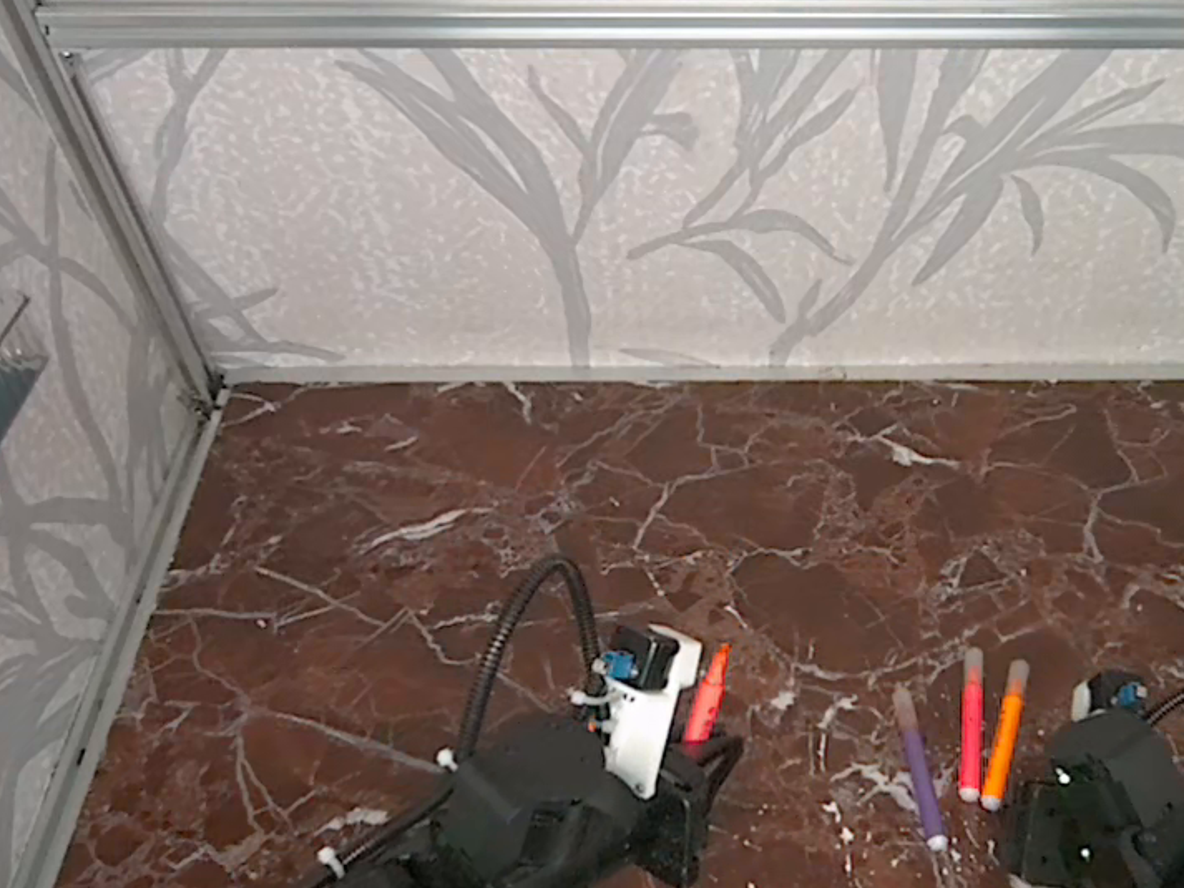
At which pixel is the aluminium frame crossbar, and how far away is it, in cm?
(724, 24), 97.1 cm
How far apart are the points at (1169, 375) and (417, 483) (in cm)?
75.8
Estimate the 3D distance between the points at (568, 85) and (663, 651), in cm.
56.5
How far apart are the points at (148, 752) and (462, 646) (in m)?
0.256
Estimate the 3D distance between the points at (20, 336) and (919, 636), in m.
0.703
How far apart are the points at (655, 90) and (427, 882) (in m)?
0.684
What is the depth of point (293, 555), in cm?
110.7
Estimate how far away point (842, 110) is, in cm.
106.2
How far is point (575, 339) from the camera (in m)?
1.254
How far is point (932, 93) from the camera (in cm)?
104.6
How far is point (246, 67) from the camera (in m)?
1.013
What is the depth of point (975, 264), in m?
1.190
